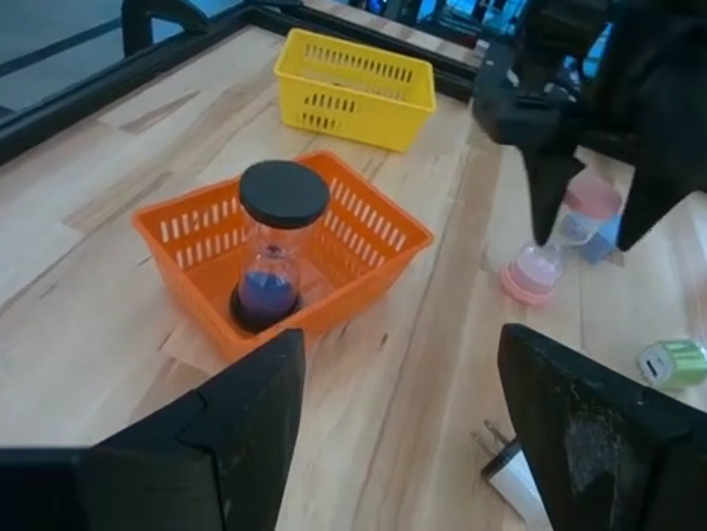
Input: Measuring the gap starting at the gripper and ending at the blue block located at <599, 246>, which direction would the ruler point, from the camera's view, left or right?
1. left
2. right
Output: 2
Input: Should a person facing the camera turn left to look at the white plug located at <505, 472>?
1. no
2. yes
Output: 2
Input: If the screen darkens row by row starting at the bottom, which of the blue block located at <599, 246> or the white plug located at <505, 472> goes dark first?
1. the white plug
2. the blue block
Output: 1
